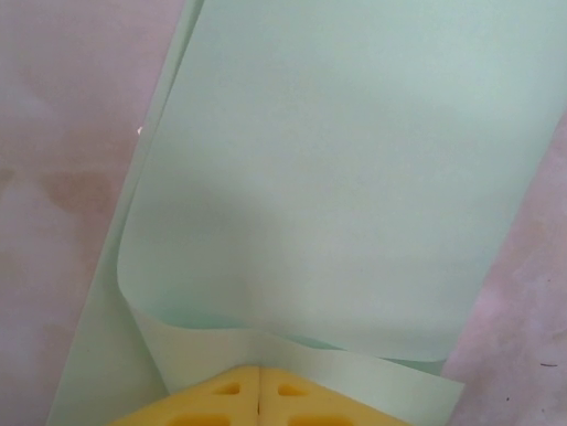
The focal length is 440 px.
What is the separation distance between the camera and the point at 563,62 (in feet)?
0.38

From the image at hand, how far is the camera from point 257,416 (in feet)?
0.22

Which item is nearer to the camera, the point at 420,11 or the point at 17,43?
the point at 17,43

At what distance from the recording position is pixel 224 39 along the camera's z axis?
7.3cm

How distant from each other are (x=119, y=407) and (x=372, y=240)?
63mm

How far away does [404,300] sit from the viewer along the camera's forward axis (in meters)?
0.11

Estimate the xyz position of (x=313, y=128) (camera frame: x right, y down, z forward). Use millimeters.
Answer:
(6, -16, 85)

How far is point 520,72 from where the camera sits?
4.29 inches

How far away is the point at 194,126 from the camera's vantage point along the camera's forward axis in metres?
0.07

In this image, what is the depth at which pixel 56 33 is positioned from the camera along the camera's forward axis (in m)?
0.06

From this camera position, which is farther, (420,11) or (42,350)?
(420,11)

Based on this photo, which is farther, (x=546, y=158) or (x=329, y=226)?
(x=546, y=158)

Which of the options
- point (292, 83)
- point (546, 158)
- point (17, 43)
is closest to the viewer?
point (17, 43)

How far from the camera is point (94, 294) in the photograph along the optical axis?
0.07 meters

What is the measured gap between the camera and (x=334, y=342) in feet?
0.33

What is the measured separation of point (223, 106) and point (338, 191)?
30mm

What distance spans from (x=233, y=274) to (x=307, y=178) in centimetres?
2.4

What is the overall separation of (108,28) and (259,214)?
40 millimetres

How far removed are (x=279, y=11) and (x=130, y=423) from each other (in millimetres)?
72

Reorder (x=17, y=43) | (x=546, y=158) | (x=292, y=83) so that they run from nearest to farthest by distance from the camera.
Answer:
(x=17, y=43) < (x=292, y=83) < (x=546, y=158)

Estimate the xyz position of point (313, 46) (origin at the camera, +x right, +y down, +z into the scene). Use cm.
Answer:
(0.5, -3.0, 8.1)

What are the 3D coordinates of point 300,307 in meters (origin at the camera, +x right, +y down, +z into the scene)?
(0.004, 0.020, 0.093)

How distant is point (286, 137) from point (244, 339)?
41 millimetres
